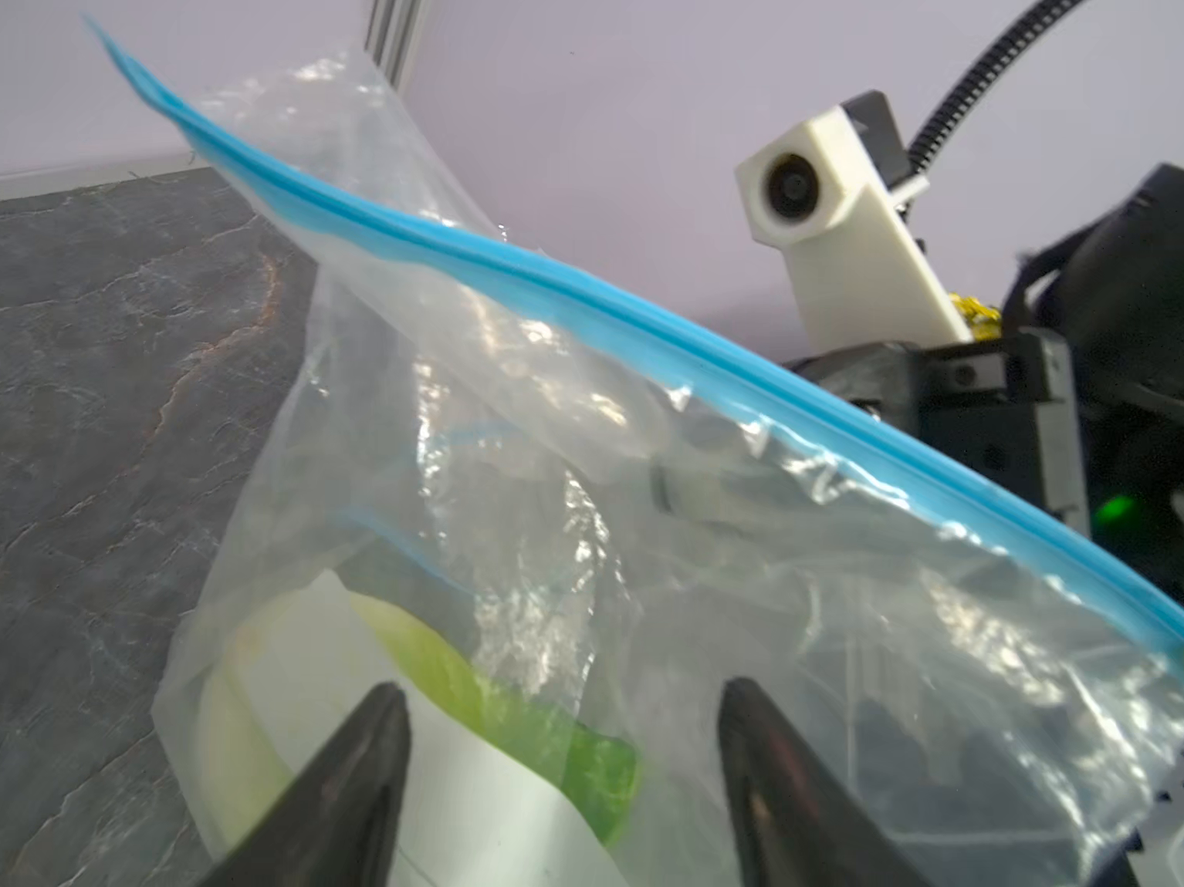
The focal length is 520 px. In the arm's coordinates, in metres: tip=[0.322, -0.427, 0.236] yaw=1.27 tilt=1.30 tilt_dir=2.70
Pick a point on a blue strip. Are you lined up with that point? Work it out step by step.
Blue strip: at (607, 291)
Going straight down, the gripper lands at: (327, 873)
Offset right in the image: about -0.015 m, after correcting for the viewing angle (in raw pixels, the point is right of the landing spot)
Offset up in the image: about 0.050 m
Image right, in the arm's axes = (cos(yaw), sin(yaw)) = (cos(1.27), sin(1.27)) = (0.296, 0.955)
Image up, in the arm's axes = (-sin(yaw), cos(yaw)) = (-0.955, 0.296)
Move = offset right * image right + offset up * image up = -0.015 * (0.296, 0.955) + 0.050 * (-0.955, 0.296) = (-0.052, 0.000) m
Goal = tip + move = (0.322, -0.427) + (-0.052, 0.000) = (0.270, -0.427) m
Distance to move = sqrt((-0.052)^2 + 0.000^2) = 0.052 m
Lined up (within 0.02 m)? 0.052 >= 0.02, so no
